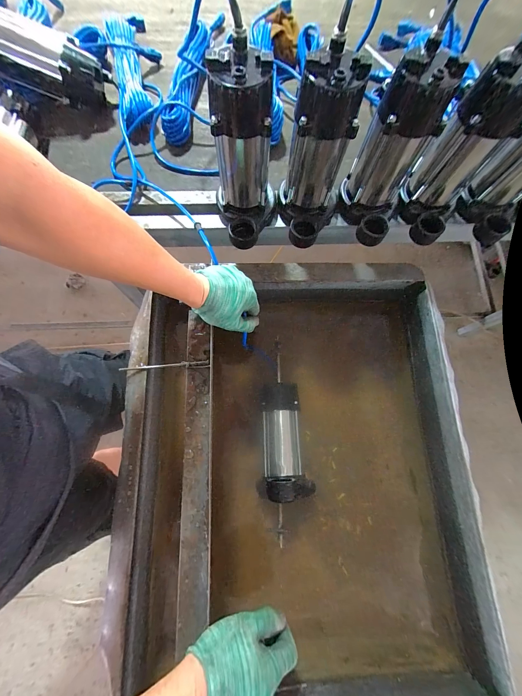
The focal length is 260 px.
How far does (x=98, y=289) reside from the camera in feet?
4.592

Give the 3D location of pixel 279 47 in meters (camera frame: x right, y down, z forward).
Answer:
(0.049, -0.773, 0.670)

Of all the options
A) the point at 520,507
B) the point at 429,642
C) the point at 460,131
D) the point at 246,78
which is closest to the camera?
the point at 246,78

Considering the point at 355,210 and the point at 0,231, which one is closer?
the point at 0,231

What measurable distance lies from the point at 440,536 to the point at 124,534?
62.0 cm

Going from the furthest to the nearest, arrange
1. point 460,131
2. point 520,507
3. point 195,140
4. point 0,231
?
1. point 520,507
2. point 195,140
3. point 460,131
4. point 0,231

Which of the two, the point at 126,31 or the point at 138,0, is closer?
the point at 126,31

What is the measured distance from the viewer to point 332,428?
639 mm

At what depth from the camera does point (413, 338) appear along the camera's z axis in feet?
1.965

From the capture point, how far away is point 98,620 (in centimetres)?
102.5

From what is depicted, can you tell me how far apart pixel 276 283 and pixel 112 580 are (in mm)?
560

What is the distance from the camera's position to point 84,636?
1014 mm

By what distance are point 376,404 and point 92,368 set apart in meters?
0.654

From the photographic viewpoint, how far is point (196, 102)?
0.683 meters

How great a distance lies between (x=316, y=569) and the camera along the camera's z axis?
0.551 meters

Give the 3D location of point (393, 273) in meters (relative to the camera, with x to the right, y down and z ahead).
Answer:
(0.272, -0.152, 0.535)

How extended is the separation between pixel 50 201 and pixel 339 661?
0.792 meters

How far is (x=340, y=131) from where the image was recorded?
1.263 feet

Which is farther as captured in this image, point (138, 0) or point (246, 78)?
point (138, 0)

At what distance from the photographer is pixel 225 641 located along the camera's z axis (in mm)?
313

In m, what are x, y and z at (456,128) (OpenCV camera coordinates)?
(0.324, -0.363, 0.431)

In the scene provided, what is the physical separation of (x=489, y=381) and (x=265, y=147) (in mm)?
1570

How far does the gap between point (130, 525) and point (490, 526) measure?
1.841 m
